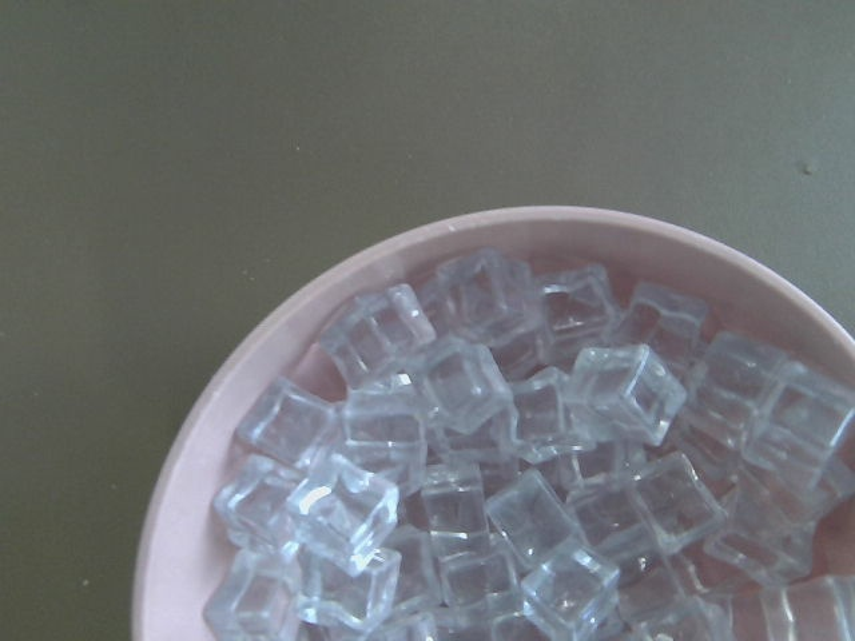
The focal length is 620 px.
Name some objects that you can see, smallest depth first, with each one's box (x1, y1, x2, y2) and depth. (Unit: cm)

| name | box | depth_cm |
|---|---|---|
| clear plastic ice cube | [743, 362, 855, 489] | 16.7 |
| pink bowl | [132, 207, 855, 641] | 16.8 |
| clear plastic ice cube | [570, 345, 685, 446] | 17.6 |
| clear plastic ice cube | [669, 331, 787, 478] | 17.6 |
| clear plastic ice cube | [204, 550, 299, 641] | 17.7 |
| clear plastic ice cube | [214, 454, 302, 560] | 17.8 |
| clear plastic ice cube | [319, 284, 436, 389] | 17.8 |
| clear plastic ice cube | [235, 377, 341, 470] | 18.0 |
| clear plastic ice cube | [608, 282, 708, 378] | 18.0 |
| clear plastic ice cube | [536, 264, 621, 369] | 18.2 |
| clear plastic ice cube | [287, 454, 398, 574] | 18.3 |
| clear plastic ice cube | [297, 549, 401, 632] | 18.4 |
| clear plastic ice cube | [406, 337, 516, 434] | 18.5 |
| clear plastic ice cube | [341, 390, 428, 497] | 18.7 |
| clear plastic ice cube | [512, 367, 594, 463] | 18.8 |
| clear plastic ice cube | [521, 538, 619, 641] | 19.0 |
| clear plastic ice cube | [440, 537, 522, 618] | 19.4 |
| clear plastic ice cube | [486, 469, 581, 569] | 19.4 |
| clear plastic ice cube | [383, 525, 442, 614] | 19.5 |
| clear plastic ice cube | [421, 463, 489, 558] | 19.6 |

